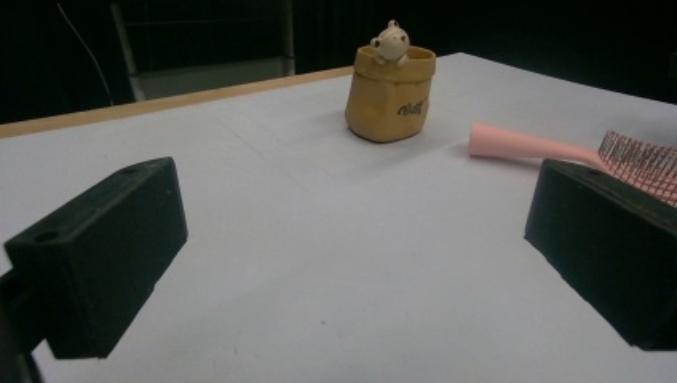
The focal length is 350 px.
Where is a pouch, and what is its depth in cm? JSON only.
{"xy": [390, 91], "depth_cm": 30.6}
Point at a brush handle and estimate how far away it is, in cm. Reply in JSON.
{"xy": [519, 146], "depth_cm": 29.9}
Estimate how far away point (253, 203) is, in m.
0.244
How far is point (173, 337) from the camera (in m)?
0.155
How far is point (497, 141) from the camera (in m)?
0.302
